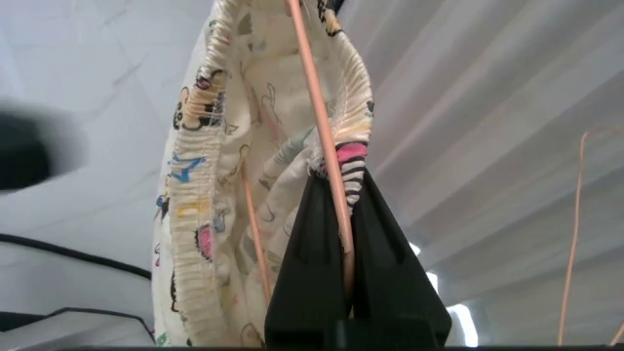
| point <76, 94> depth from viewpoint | 120.2 centimetres. |
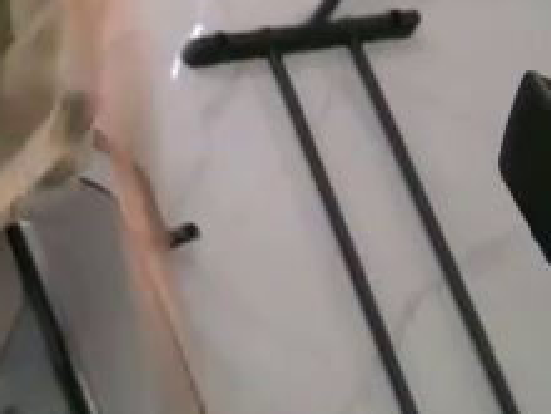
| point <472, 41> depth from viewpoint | 139.1 centimetres. |
